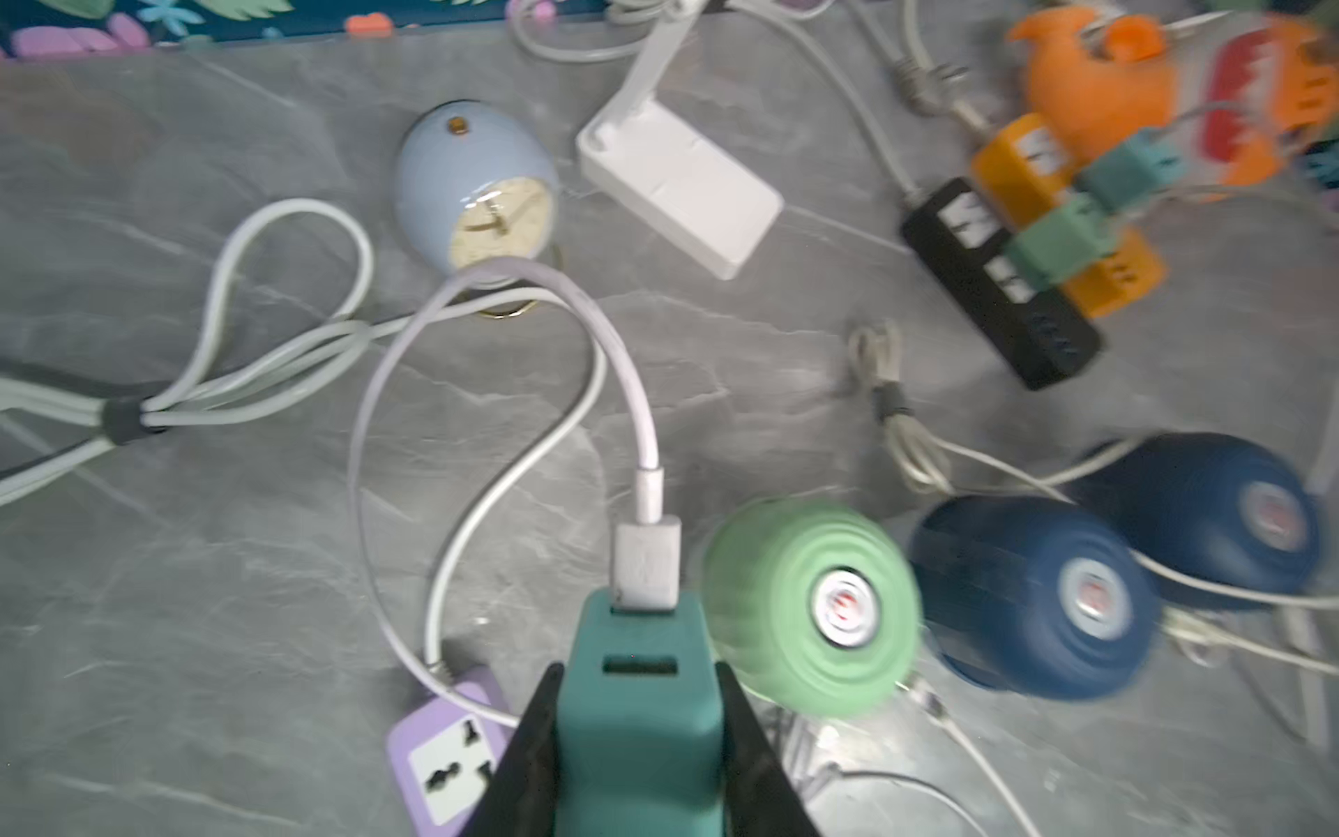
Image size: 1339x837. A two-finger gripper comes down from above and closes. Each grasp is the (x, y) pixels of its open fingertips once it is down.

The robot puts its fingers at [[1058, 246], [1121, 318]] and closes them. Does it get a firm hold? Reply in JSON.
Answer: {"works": false, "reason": "finger_hits_object"}

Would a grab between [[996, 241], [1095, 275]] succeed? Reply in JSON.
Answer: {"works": true}

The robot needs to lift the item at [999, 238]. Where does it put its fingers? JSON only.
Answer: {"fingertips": [[1022, 210], [1085, 278]]}

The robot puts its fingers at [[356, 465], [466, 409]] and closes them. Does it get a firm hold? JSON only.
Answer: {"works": false, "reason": "misses"}

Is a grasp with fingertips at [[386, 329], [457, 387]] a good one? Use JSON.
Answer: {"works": true}

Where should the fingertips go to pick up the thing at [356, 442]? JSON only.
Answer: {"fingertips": [[342, 360], [409, 434]]}

